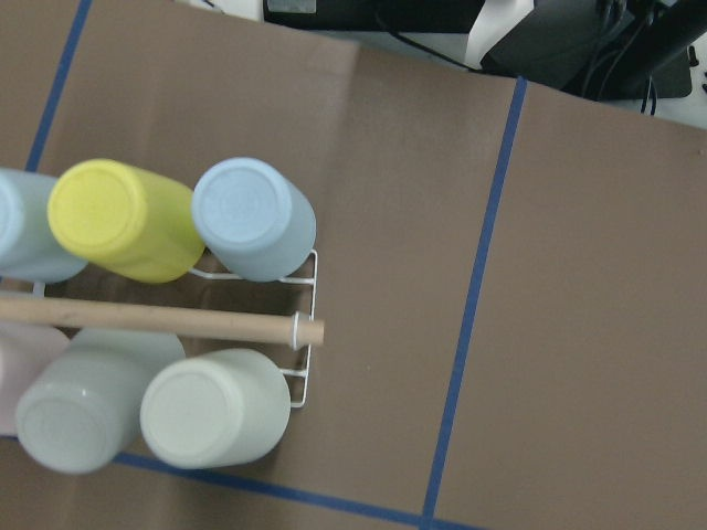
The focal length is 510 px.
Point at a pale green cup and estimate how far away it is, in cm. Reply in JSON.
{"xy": [215, 420], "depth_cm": 26.7}
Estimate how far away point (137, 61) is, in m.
0.453
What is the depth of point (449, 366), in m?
0.440
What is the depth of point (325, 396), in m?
0.432
